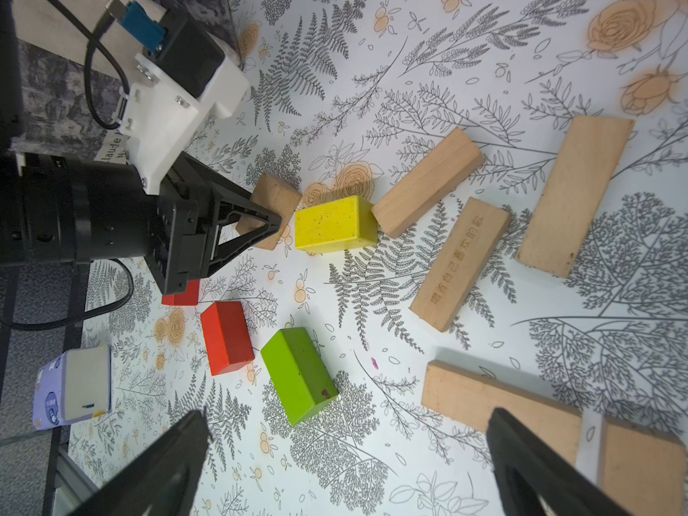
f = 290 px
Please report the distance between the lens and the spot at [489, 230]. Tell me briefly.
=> 16.8 cm or so.
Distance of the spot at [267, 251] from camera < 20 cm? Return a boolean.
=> False
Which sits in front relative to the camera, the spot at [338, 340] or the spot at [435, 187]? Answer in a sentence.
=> That would be the spot at [435, 187].
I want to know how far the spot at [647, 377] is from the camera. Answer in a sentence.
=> It's roughly 13.6 cm from the lens.
